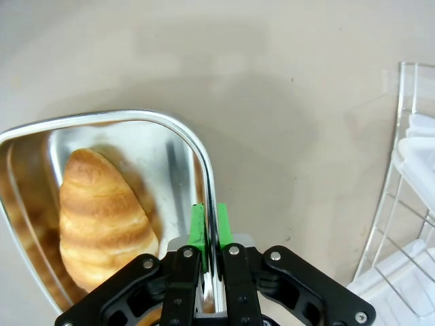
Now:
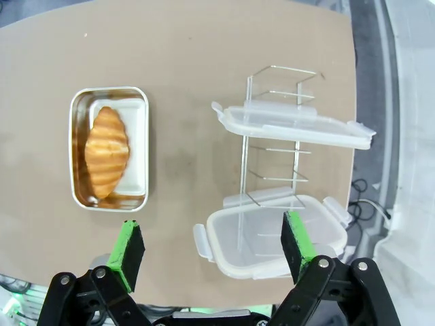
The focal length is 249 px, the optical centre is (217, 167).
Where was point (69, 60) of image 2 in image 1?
out of view
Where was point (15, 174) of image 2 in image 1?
out of view
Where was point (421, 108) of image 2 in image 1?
out of view
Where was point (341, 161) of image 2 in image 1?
out of view
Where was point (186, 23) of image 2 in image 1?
out of view
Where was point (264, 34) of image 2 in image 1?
out of view
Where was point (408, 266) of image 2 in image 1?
out of view
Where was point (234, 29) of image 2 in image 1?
out of view
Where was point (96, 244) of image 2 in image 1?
out of view
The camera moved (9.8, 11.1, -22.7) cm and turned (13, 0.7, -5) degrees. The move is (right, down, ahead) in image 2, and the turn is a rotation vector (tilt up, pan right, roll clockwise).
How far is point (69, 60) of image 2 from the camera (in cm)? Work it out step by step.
In image 1: out of view, so can't triangulate
Depth ≈ 36.1 cm
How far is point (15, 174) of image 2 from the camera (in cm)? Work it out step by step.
In image 1: out of view, so can't triangulate
Depth ≈ 38.4 cm
